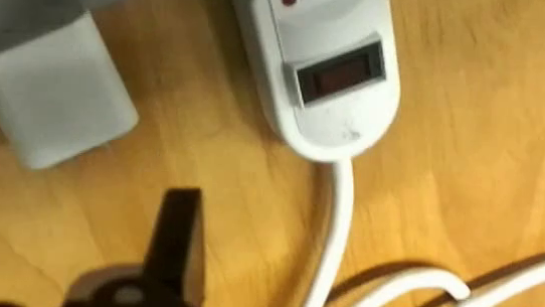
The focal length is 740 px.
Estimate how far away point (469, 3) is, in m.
0.305
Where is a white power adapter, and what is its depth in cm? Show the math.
Location: (60, 95)
Opposite edges: (28, 39), (80, 153)
Size in the image = √((80 - 28)² + (153 - 39)²) = 125 px
True size ≈ 4.0 cm
Depth = focal length × true size / size in the image = 740 × 4.0 / 125 = 23.7 cm
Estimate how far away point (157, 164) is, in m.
0.289
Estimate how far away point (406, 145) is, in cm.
33.0
